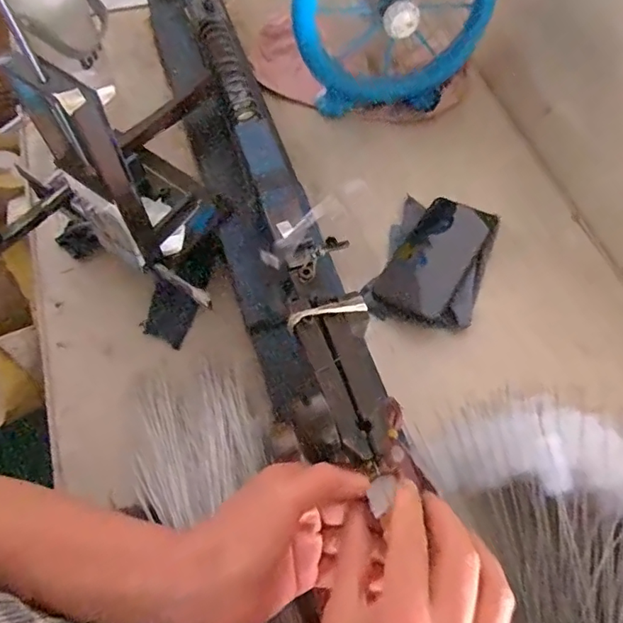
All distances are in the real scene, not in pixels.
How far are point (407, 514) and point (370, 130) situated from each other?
51.2cm

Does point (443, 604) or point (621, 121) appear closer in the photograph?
point (443, 604)

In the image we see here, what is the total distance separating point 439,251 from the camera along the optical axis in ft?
1.811

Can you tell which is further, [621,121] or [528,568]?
[621,121]

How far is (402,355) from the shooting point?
1.753ft

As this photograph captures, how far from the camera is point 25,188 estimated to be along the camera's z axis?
66.5 centimetres

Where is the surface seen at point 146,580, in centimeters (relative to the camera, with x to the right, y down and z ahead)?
(-8.8, 14.2, 28.4)

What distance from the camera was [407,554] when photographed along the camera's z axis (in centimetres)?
26.9

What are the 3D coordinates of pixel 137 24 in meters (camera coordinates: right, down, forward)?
(-0.248, -0.413, 0.719)

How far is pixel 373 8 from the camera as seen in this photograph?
22.26 inches

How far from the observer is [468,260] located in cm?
54.8

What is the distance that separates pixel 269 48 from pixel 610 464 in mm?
647

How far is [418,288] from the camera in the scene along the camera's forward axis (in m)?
0.529

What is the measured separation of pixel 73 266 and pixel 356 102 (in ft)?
1.306

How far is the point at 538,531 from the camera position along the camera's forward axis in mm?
423

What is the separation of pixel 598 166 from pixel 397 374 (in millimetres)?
330

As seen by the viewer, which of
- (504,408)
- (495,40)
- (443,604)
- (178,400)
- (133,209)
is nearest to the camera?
(443,604)

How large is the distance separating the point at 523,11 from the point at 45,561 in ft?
2.312

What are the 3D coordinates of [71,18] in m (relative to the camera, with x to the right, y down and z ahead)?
(-0.263, -0.323, 0.551)

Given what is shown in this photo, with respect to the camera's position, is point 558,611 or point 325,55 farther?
point 325,55

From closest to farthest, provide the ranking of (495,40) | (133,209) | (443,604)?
1. (443,604)
2. (133,209)
3. (495,40)

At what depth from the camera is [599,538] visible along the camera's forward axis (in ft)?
1.287

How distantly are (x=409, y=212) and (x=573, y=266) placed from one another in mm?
200
